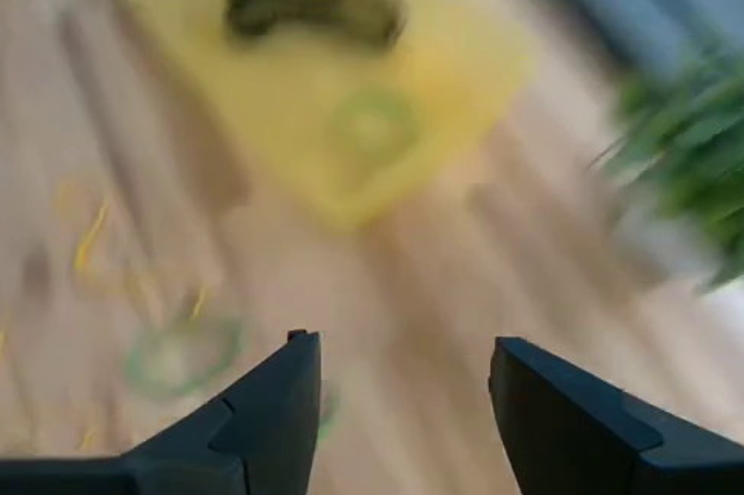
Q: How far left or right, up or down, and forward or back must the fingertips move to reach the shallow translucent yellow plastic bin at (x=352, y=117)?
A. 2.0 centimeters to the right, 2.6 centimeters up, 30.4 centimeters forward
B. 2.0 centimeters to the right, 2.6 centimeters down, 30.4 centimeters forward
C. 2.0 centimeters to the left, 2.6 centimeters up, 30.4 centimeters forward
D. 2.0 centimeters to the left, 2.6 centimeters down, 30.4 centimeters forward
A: C
